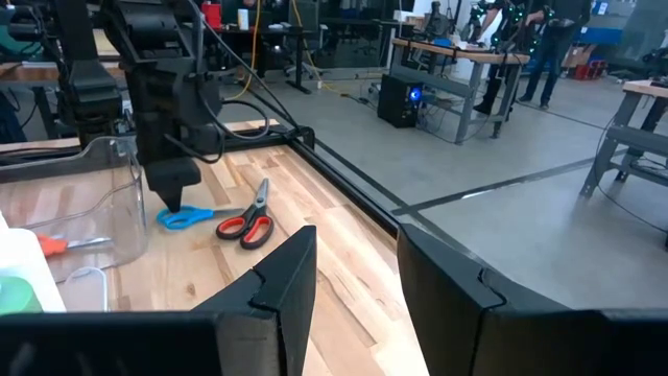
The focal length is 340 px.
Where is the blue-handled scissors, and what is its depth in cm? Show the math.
Location: (177, 220)
Opposite edges: (158, 221), (231, 209)
Size in the image = √((231 − 158)² + (221 − 209)²) = 74 px
True size ≈ 10.3 cm
Distance from the camera = focal length × true size ÷ size in the image = 340 × 10.3 ÷ 74 = 47.3 cm
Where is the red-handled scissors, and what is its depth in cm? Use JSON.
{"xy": [242, 226], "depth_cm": 47.8}
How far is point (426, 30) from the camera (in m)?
3.510
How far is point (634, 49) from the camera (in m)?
4.803
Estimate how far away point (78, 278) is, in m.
0.384
